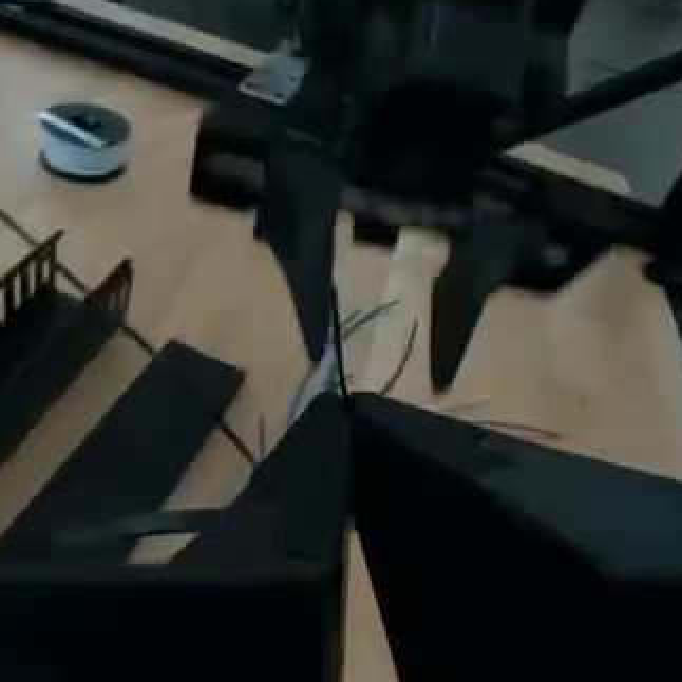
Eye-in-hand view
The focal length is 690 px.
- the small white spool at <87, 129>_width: 2.4 in
